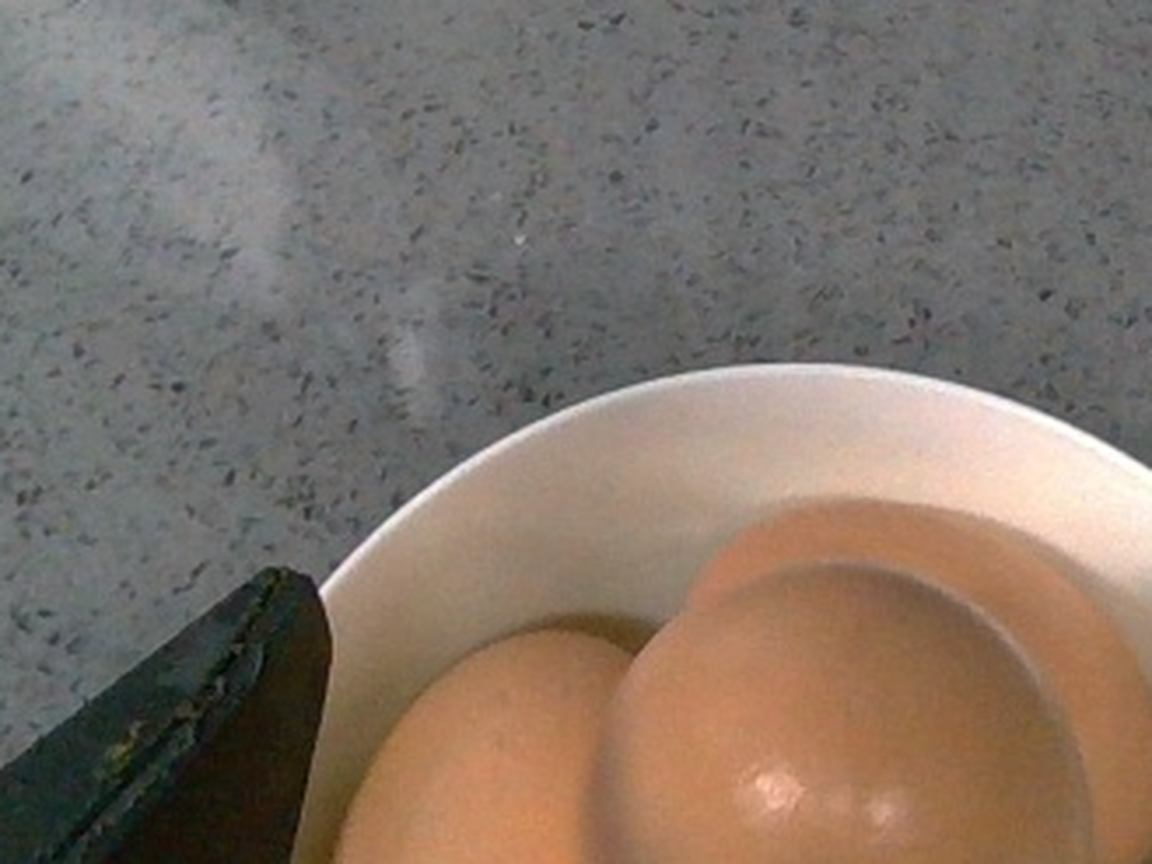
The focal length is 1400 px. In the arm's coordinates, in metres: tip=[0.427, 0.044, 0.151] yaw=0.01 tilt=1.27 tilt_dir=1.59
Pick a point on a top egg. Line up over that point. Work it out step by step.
Top egg: pixel (838, 837)
Where the gripper would land: (858, 609)
Offset right in the picture ~ -0.002 m
Offset up in the picture ~ -0.015 m
Picture right, in the arm's axes = (cos(yaw), sin(yaw)) = (cos(0.01), sin(0.01)) = (1.000, 0.010)
Picture up, in the arm's axes = (-sin(yaw), cos(yaw)) = (-0.010, 1.000)
Move = offset right * picture right + offset up * picture up = -0.002 * (1.000, 0.010) + (-0.015) * (-0.010, 1.000) = (-0.002, -0.015) m
Target = tip + move = (0.427, 0.044) + (-0.002, -0.015) = (0.425, 0.029) m
Distance to move = sqrt((-0.002)**2 + (-0.015)**2) = 0.015 m
Already lined up (within 0.02 m)? 0.015 < 0.02, so yes
